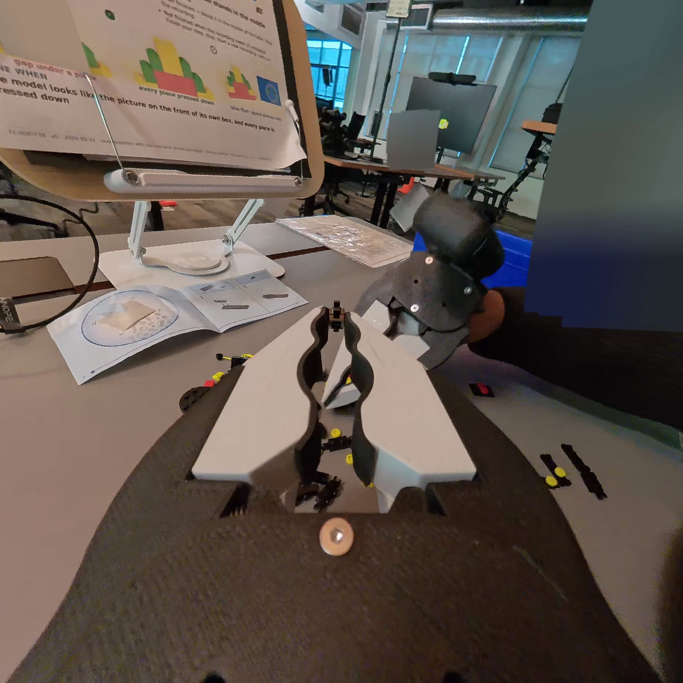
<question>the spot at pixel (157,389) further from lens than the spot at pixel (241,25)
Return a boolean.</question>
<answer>False</answer>
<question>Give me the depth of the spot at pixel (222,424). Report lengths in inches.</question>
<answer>3.0in</answer>
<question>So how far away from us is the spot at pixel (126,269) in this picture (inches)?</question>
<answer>15.1in</answer>
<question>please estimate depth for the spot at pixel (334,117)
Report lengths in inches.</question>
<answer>86.1in</answer>
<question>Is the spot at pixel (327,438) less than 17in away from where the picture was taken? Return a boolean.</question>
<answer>True</answer>
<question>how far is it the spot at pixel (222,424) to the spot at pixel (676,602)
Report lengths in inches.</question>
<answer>12.6in</answer>
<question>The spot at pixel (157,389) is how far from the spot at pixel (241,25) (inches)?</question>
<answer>15.3in</answer>
